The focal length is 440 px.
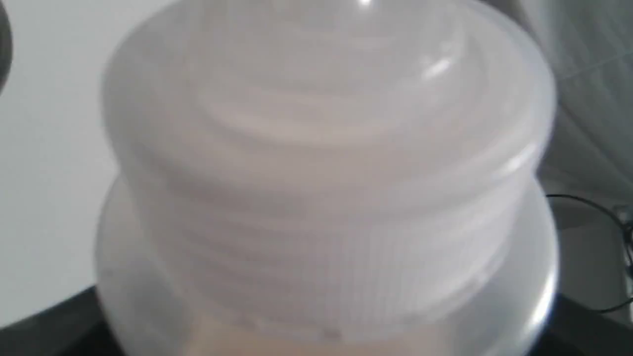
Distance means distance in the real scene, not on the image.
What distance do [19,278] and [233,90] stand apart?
176mm

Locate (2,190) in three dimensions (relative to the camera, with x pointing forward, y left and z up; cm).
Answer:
(23.7, 16.8, -1.2)

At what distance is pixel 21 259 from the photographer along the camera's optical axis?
0.234 m

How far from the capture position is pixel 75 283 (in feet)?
0.808

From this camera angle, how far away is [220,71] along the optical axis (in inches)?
13.02

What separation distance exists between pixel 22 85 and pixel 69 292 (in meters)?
0.123

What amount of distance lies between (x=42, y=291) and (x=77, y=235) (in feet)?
0.111

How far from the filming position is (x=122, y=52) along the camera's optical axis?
306 millimetres

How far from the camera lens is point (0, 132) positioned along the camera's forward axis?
0.244 m

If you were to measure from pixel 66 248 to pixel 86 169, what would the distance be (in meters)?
0.048

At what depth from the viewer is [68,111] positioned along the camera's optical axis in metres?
0.270

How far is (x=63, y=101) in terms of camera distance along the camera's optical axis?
269mm

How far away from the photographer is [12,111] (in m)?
0.251

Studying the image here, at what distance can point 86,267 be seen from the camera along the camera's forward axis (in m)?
0.252

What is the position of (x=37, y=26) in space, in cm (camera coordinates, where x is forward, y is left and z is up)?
(27.2, 17.1, 8.6)

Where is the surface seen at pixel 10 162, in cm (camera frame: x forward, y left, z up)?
(24.3, 16.7, 0.3)
